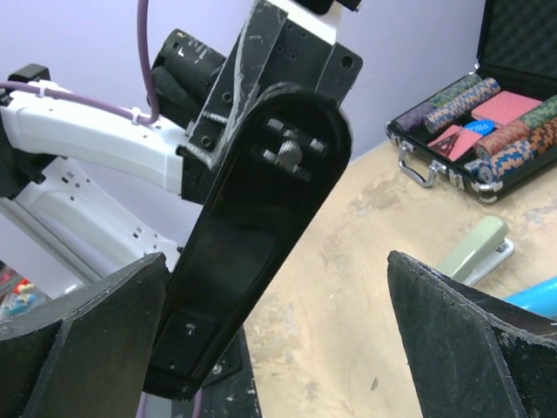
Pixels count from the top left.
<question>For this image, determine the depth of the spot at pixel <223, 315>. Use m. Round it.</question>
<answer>0.16</answer>
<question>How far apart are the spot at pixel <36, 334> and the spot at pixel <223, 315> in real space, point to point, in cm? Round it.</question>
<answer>9</answer>
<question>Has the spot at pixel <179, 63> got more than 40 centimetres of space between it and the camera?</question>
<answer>No.</answer>
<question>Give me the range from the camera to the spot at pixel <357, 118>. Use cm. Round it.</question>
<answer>79</answer>
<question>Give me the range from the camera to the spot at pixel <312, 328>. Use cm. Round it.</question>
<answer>52</answer>
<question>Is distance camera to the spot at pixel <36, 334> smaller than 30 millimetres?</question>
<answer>No.</answer>
